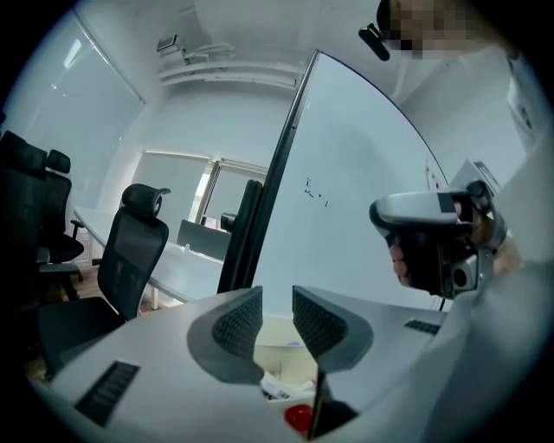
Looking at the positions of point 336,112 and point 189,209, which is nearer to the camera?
point 336,112

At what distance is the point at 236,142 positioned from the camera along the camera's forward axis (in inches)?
48.70

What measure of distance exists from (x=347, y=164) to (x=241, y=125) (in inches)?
59.52

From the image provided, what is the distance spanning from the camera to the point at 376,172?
8.76 inches

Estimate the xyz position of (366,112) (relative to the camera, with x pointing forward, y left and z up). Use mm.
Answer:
(236, -224, 277)

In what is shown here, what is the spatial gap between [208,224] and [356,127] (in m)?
1.408

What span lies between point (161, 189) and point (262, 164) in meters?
0.977

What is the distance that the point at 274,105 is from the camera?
1.251m

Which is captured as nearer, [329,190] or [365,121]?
[329,190]

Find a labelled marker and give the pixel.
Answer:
(281,386)

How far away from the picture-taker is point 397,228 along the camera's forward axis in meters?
0.103

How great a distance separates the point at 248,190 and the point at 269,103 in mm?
1770

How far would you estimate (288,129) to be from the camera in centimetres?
17.6

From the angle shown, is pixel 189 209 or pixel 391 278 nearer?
pixel 391 278

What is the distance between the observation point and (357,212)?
7.97 inches

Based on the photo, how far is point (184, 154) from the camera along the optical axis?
1246 mm

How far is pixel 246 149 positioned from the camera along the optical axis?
124.3 centimetres

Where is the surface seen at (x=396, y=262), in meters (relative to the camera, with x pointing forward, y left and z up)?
(0.115, -0.135, -0.047)
